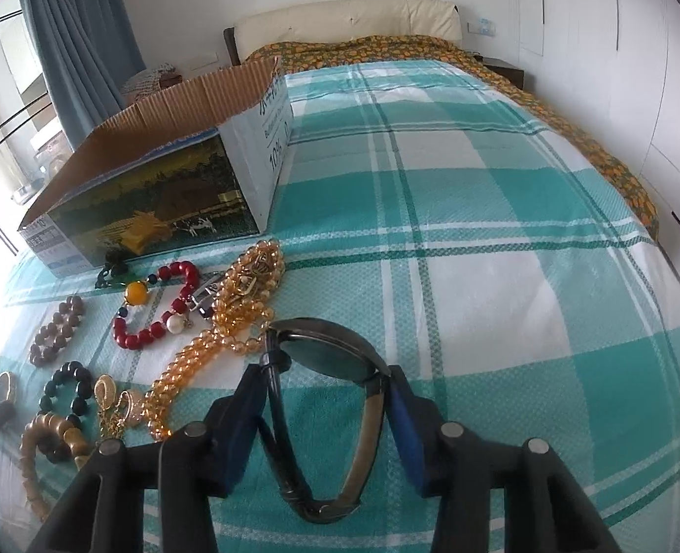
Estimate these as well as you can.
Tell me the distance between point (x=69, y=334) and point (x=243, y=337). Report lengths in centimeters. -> About 17.3 centimetres apart.
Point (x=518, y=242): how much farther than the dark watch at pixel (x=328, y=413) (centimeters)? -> Roughly 4.8 centimetres farther from the camera.
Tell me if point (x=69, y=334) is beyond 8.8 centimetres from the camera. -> Yes
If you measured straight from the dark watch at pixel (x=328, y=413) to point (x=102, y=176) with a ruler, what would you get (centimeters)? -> Best guess: 20.4 centimetres.
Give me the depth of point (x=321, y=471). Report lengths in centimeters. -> It's roughly 10.8 centimetres from the lens.
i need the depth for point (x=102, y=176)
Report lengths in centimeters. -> About 15.1 centimetres from the camera.
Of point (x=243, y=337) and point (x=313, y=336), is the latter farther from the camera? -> No
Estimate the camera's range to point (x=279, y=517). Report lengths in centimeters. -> Around 9.6 centimetres.
